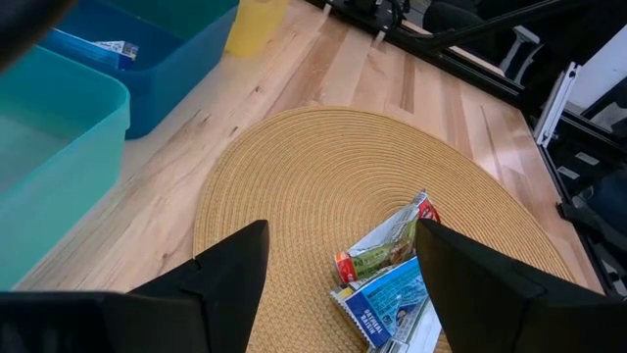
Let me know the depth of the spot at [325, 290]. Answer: The spot at [325, 290] sits about 22 centimeters away.
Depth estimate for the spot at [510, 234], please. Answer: 34 centimeters, roughly.
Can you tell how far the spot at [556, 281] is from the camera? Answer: Roughly 6 centimeters.
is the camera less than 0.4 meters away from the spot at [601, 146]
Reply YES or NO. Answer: NO.
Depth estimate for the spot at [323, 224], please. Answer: 26 centimeters from the camera.
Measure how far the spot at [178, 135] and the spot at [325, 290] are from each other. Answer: roughly 17 centimeters
